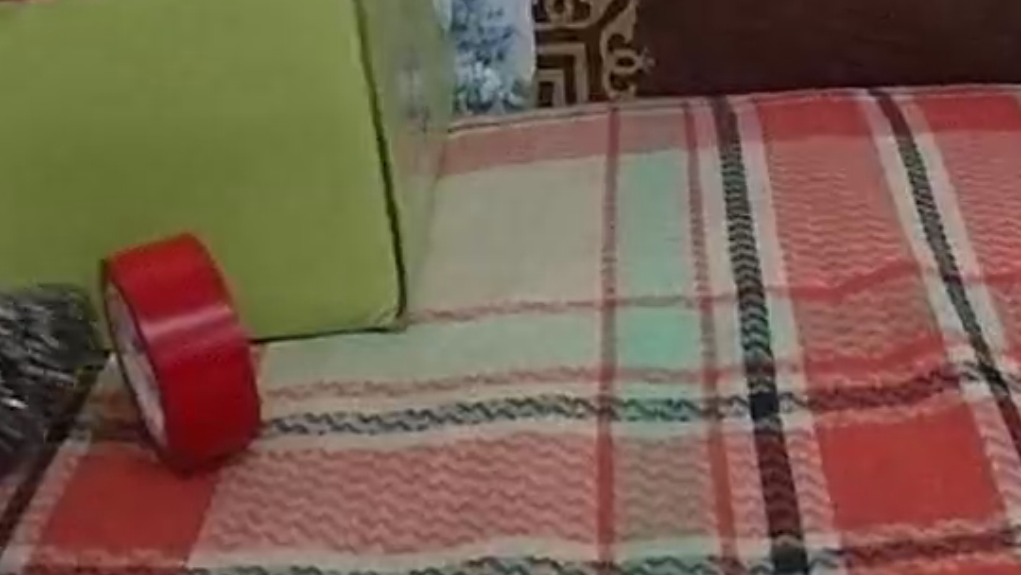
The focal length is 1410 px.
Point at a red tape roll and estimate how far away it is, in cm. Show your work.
Location: (180, 341)
Endpoints: (142, 246), (224, 458)
Size in the image = sqrt((224 - 142)^2 + (458 - 246)^2) = 227 px
Physical size ≈ 4.5 cm
Depth = focal length * physical size / size in the image = 1410 * 4.5 / 227 = 28.0 cm
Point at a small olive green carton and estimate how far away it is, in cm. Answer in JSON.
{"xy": [265, 110], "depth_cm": 29.3}
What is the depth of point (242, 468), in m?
0.288
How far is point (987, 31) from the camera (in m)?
0.420
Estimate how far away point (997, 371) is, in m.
0.278
